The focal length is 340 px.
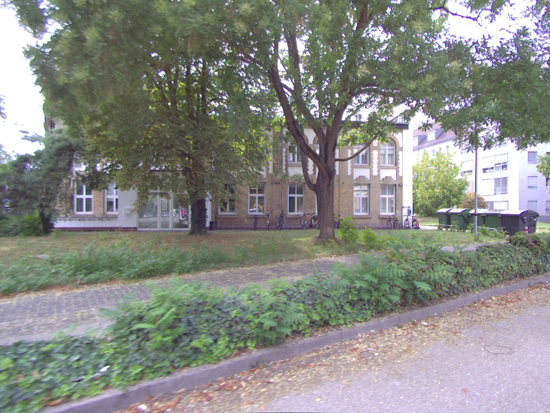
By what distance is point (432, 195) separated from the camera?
39195 millimetres

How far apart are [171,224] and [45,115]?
40.3 ft

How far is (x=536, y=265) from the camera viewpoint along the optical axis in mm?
6830

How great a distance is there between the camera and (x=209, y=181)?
11.6m

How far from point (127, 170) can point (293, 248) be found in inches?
227

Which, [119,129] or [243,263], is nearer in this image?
[243,263]

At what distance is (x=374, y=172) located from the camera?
1006 inches

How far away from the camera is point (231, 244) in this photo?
10.8 metres

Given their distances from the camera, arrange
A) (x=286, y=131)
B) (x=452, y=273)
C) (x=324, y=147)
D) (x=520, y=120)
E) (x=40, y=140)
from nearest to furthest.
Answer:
(x=452, y=273) → (x=520, y=120) → (x=286, y=131) → (x=324, y=147) → (x=40, y=140)

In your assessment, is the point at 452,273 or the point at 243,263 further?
the point at 243,263

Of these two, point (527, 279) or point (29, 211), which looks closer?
point (527, 279)

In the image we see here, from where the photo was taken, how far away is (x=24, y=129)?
1756 cm

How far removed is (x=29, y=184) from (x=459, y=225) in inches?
915

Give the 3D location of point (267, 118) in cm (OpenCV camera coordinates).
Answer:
(-11, -129, 520)

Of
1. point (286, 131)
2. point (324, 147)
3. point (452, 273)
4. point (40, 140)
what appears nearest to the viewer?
point (452, 273)

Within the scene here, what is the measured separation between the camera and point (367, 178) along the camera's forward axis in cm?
2547

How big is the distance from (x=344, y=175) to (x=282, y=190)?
479cm

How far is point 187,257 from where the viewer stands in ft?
24.4

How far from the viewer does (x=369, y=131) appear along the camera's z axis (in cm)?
886

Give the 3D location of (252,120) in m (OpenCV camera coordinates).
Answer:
(-0.34, -1.25, 5.19)

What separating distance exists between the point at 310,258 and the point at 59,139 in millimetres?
14068

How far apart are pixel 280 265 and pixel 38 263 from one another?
505cm

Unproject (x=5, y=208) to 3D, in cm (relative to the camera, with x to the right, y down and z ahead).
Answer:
(-1403, 8, 1824)
